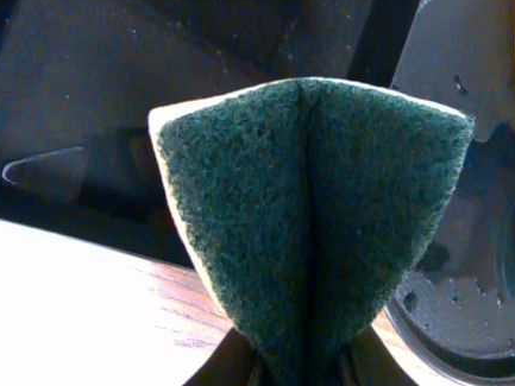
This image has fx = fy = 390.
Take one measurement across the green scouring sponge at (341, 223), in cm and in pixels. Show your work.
True size ≈ 4.5 cm
Edge pixels: (192, 256), (448, 200)
Size in pixels = √((448 - 192)² + (256 - 200)²) = 262 px
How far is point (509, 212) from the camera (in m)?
0.32
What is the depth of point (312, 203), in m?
0.08
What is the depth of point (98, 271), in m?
0.19
